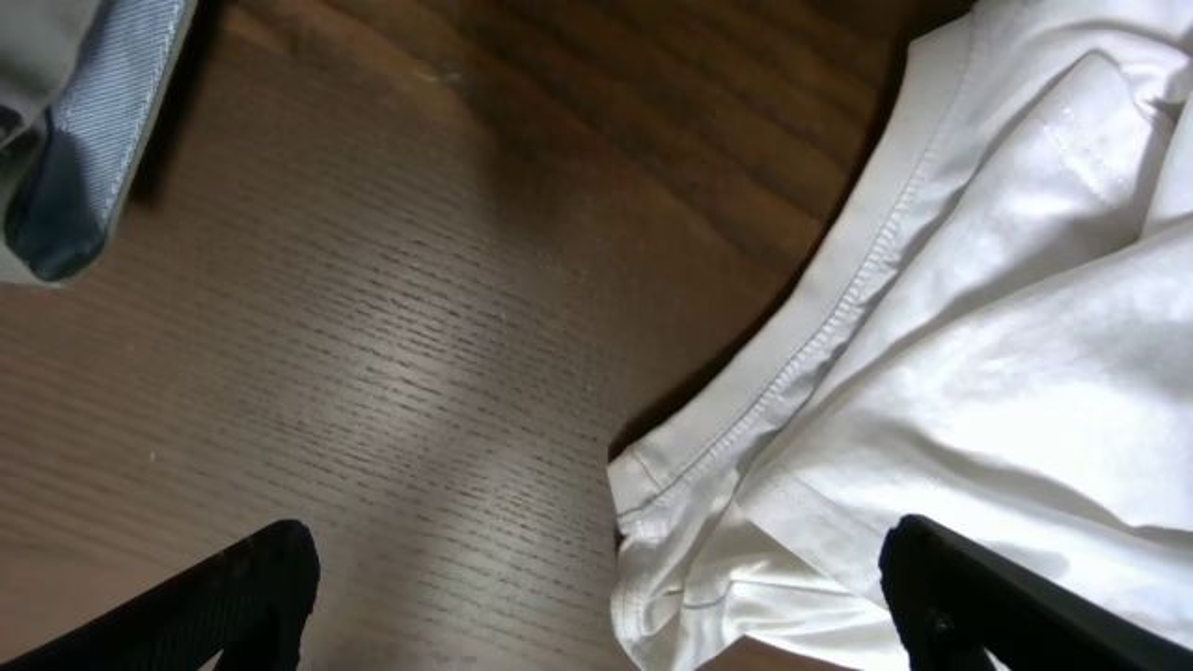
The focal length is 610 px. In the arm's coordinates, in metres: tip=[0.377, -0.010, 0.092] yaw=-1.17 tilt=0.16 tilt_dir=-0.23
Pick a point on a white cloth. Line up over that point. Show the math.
White cloth: at (959, 384)
Spot straight below the gripper: (568, 340)
Error right in the image ≈ 0.127 m
Error up in the image ≈ -0.015 m
Image right, in the arm's axes = (cos(yaw), sin(yaw)) = (cos(-1.17), sin(-1.17)) = (0.390, -0.921)
Image up, in the arm's axes = (-sin(yaw), cos(yaw)) = (0.921, 0.390)
Move = error right × image right + error up × image up = 0.127 × (0.390, -0.921) + (-0.015) × (0.921, 0.390) = (0.036, -0.123) m
Target = tip + move = (0.377, -0.010) + (0.036, -0.123) = (0.413, -0.133) m
Distance to move = √(0.036² + (-0.123)²) = 0.128 m
Lined up already (within 0.02 m)? 0.128 ≥ 0.02, so no
